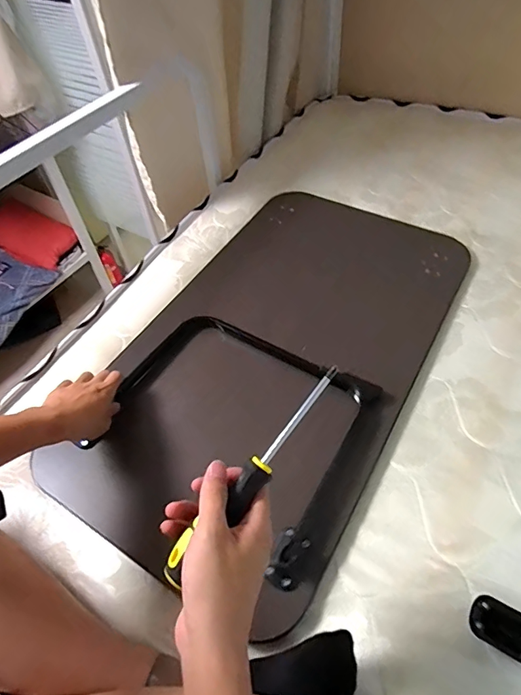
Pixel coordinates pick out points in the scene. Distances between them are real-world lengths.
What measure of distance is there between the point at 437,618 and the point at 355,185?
74.3 centimetres

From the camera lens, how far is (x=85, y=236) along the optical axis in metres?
2.459

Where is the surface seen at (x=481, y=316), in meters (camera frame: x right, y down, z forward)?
(0.341, -0.049, 0.666)

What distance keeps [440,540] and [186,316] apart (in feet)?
1.474

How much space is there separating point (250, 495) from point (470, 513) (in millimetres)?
306

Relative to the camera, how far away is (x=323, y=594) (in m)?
0.460

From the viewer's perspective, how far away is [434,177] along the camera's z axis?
0.881 meters

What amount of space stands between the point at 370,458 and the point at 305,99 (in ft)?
3.267

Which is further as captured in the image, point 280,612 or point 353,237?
point 353,237

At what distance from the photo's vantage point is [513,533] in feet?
1.553

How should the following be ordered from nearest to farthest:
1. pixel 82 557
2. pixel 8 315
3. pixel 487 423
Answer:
pixel 82 557, pixel 487 423, pixel 8 315

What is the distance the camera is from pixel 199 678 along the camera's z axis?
25.6 cm

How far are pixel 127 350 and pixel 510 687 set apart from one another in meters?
0.583

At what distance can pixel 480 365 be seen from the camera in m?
0.612

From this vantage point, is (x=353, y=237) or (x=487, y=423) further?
(x=353, y=237)

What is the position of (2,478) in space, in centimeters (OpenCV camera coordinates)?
(-33.0, 16.7, 55.3)

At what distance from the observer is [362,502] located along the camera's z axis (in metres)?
0.515

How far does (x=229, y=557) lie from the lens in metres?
0.283

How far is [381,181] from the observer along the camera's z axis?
87.7 cm

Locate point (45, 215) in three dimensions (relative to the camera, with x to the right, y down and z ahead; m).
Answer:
(-1.177, -0.726, 2.344)

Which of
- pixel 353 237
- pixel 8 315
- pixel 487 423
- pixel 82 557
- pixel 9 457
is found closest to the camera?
pixel 9 457

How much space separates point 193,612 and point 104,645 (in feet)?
0.680

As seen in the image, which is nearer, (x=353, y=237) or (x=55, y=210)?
(x=353, y=237)
